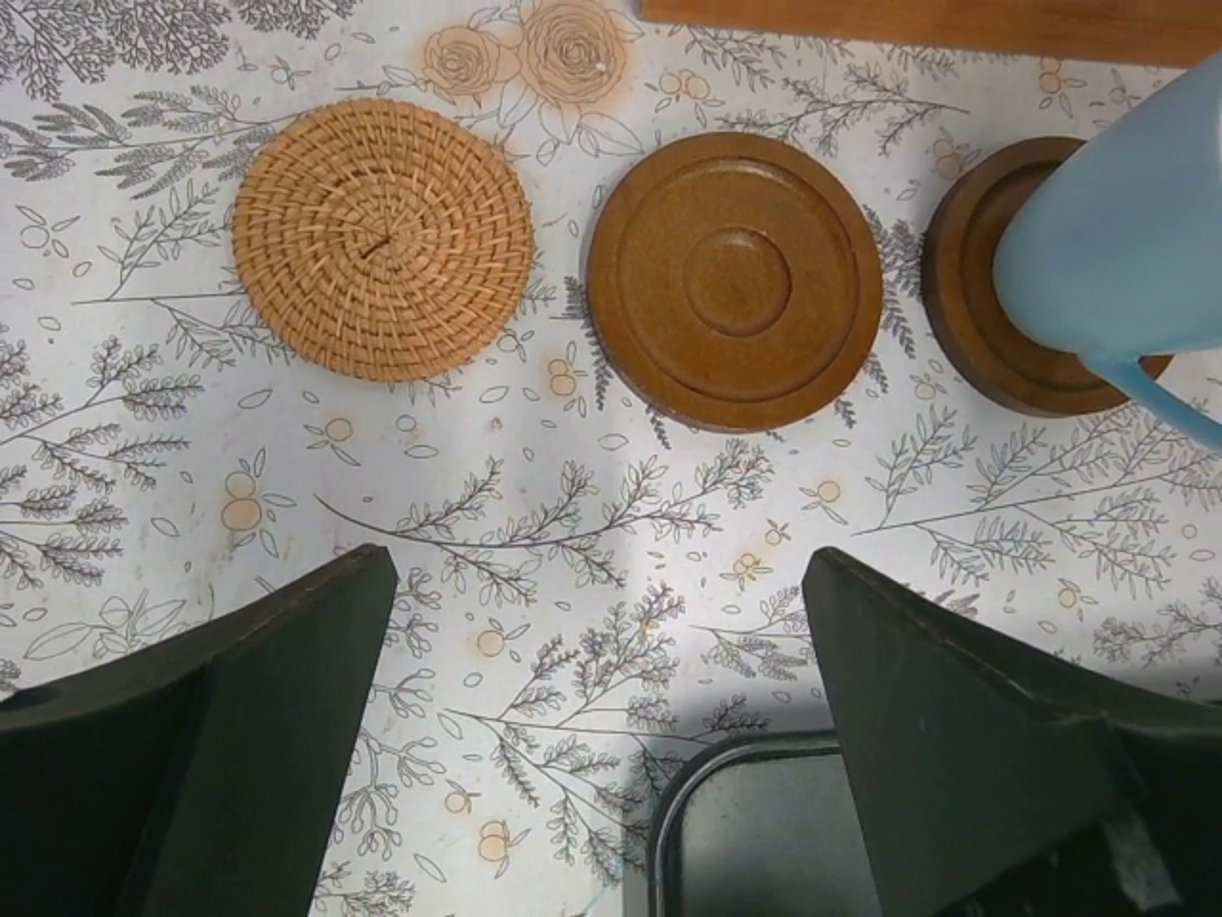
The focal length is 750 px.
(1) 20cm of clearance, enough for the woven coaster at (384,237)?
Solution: yes
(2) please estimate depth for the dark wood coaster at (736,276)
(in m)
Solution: The camera is separated from the dark wood coaster at (736,276) by 0.270m.
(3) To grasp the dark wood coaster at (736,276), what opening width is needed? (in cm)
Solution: The width of the dark wood coaster at (736,276) is 10.8cm.
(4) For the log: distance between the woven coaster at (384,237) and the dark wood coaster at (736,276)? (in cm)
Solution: The distance from the woven coaster at (384,237) to the dark wood coaster at (736,276) is 12.4cm.
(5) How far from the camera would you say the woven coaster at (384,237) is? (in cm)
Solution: The woven coaster at (384,237) lies at roughly 25.1cm from the camera.
